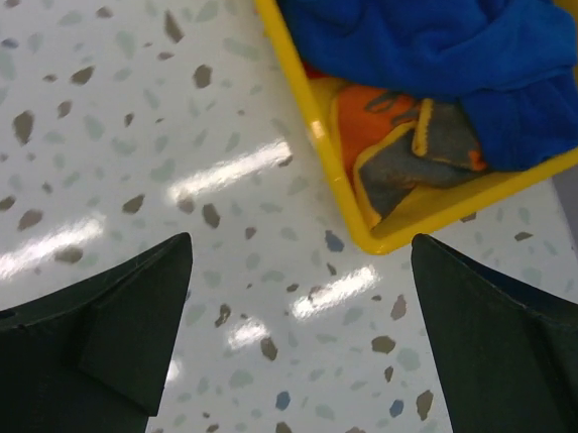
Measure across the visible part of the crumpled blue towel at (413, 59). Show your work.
Actual size ≈ 18.9 cm
Endpoints: (306, 59), (576, 59)
Size in pixels = 576 − 306 = 270 px
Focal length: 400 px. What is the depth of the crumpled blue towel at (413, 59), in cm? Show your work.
Depth = focal length × actual size / size in pixels = 400 × 18.9 / 270 = 28.0 cm
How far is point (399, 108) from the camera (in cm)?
31.6
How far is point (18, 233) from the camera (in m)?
0.299
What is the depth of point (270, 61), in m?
0.327
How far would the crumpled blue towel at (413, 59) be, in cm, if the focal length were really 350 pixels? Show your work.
Depth = focal length × actual size / size in pixels = 350 × 18.9 / 270 = 24.5 cm
